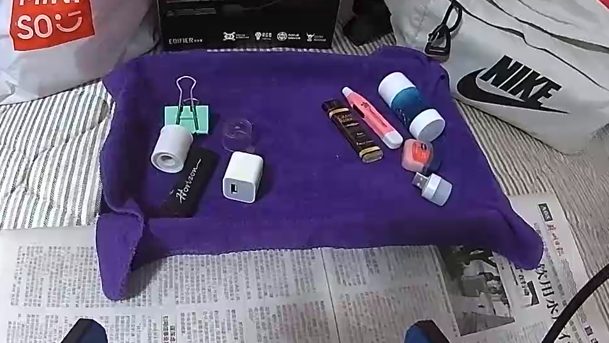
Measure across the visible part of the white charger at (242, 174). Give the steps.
Physical size: about 4.0 cm
Edges: (235, 200), (249, 152)
Size in the image = sqrt((249 - 235)^2 + (200 - 152)^2) = 50 px
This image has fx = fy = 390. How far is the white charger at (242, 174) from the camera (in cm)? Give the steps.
Depth = focal length * physical size / size in the image = 390 * 4.0 / 50 = 31.2 cm
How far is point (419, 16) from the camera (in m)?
0.365
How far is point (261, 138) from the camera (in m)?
0.359
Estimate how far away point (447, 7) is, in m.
0.336
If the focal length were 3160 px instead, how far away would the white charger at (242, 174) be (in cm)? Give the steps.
Depth = focal length * physical size / size in the image = 3160 * 4.0 / 50 = 252.8 cm
